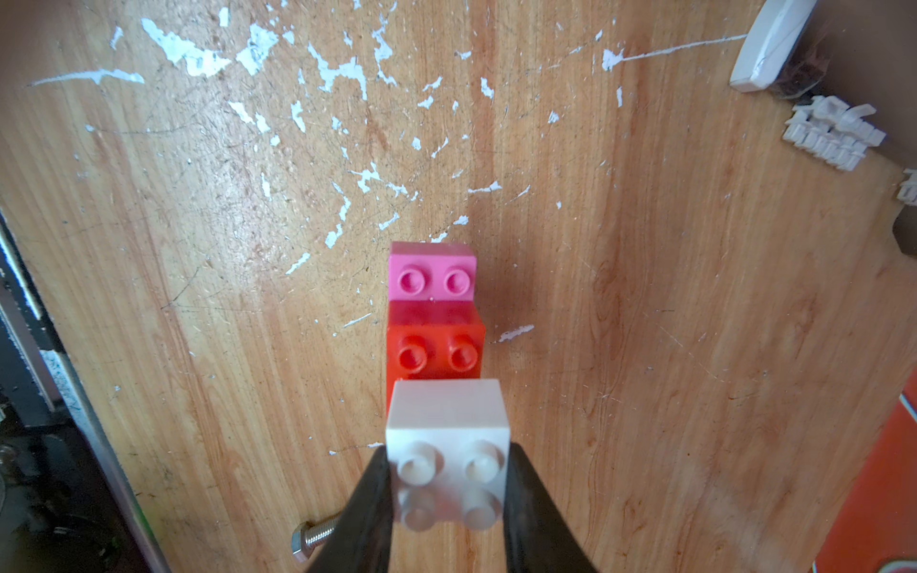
Input: Seen from the camera, which is farther off, the red brick at (435, 347) or the white brick at (450, 421)?
Output: The red brick.
Input: Is the white brick at (450, 421)'s width under 1.6 cm?
Output: No.
Input: How far is the pink brick at (433, 270) from where the picture was taken (cm)?
Output: 11.7 cm.
